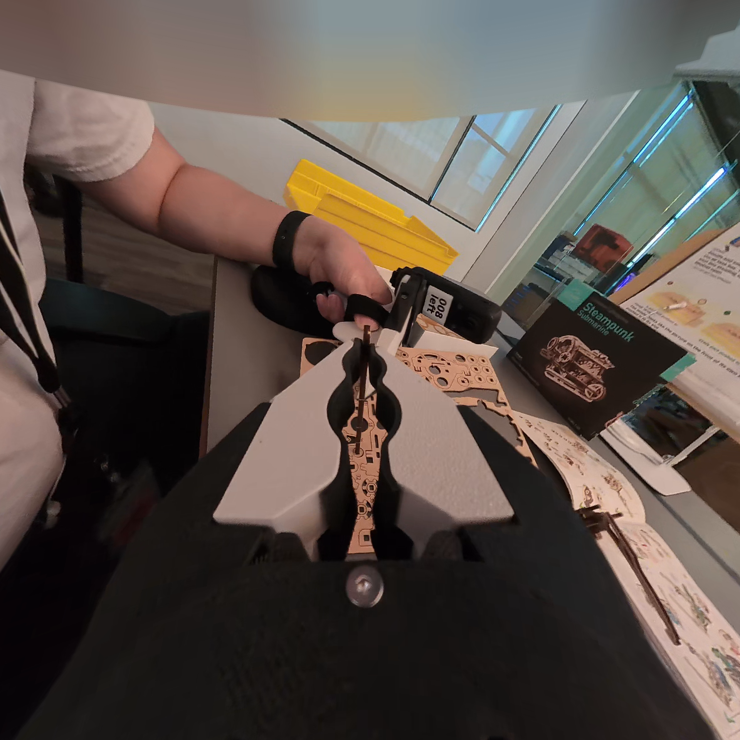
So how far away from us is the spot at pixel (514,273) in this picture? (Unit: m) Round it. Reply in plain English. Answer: The camera sees the spot at pixel (514,273) at a depth of 3.52 metres.
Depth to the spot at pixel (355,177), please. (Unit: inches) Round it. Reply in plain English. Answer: The spot at pixel (355,177) sits 105 inches from the camera.
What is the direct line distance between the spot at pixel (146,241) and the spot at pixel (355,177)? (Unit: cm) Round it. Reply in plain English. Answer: The spot at pixel (146,241) and the spot at pixel (355,177) are 175 centimetres apart.
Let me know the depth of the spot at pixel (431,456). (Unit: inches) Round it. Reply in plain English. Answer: The spot at pixel (431,456) lies at roughly 3 inches from the camera.
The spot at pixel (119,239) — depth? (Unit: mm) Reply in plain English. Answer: The z-distance from the camera to the spot at pixel (119,239) is 1561 millimetres.
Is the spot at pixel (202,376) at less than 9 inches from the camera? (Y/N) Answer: N
